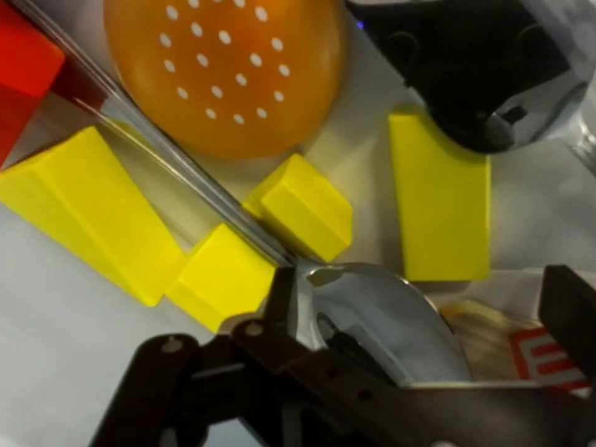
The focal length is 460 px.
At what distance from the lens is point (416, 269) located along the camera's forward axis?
6.41 inches

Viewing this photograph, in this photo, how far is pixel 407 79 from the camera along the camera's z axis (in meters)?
0.12

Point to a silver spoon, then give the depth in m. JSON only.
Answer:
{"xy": [397, 328], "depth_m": 0.168}

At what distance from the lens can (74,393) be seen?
0.830 feet

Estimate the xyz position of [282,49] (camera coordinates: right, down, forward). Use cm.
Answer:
(-0.4, -4.9, 12.9)

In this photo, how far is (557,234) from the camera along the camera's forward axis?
0.521 ft

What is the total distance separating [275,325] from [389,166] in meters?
0.07

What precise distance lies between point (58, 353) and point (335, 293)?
15.5 centimetres

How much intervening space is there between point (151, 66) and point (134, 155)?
46mm

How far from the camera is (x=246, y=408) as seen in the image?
0.12m

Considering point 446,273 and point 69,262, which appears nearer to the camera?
point 446,273

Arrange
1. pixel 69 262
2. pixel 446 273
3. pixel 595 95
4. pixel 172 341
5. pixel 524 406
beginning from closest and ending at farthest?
pixel 524 406
pixel 172 341
pixel 595 95
pixel 446 273
pixel 69 262

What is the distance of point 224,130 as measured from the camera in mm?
144

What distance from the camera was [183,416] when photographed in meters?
0.10

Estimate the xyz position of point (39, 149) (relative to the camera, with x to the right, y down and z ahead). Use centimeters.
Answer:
(-9.3, -2.7, 17.3)

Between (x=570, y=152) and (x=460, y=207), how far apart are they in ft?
0.14

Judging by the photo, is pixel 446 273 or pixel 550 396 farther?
pixel 446 273

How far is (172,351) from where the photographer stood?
0.11 meters
